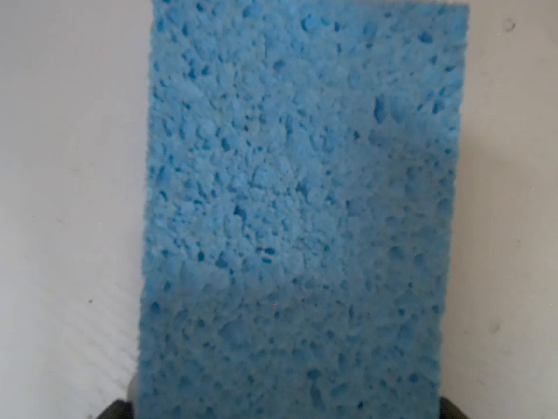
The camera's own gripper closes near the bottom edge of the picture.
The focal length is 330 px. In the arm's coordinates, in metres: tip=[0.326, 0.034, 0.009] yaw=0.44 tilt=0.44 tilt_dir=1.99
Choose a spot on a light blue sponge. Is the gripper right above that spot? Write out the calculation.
Light blue sponge: pixel (293, 221)
Spot straight below the gripper: (274, 417)
Error right in the picture ~ 0.004 m
Error up in the picture ~ 0.053 m
Picture right, in the arm's axes = (cos(yaw), sin(yaw)) = (cos(0.44), sin(0.44)) = (0.905, 0.426)
Picture up, in the arm's axes = (-sin(yaw), cos(yaw)) = (-0.426, 0.905)
Move = error right * picture right + error up * picture up = 0.004 * (0.905, 0.426) + 0.053 * (-0.426, 0.905) = (-0.019, 0.050) m
New position = tip + move = (0.326, 0.034) + (-0.019, 0.050) = (0.307, 0.084) m
Length of the move = sqrt((-0.019)**2 + 0.050**2) = 0.053 m
Lined up (within 0.02 m)? 0.053 >= 0.02, so no
